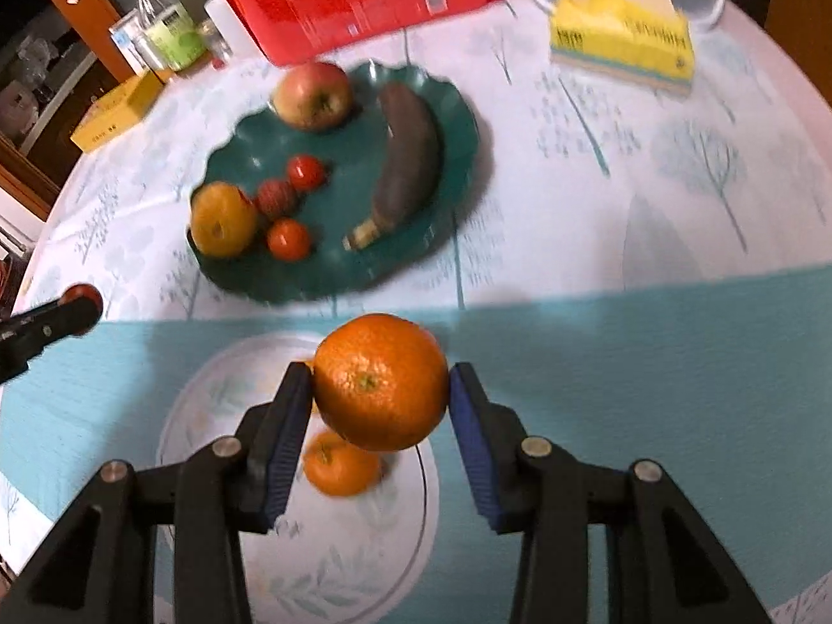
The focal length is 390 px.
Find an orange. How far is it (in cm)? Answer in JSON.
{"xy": [382, 382], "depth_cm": 11.0}
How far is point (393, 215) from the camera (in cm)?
24.6
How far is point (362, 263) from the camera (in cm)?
25.0
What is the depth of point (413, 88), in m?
0.307
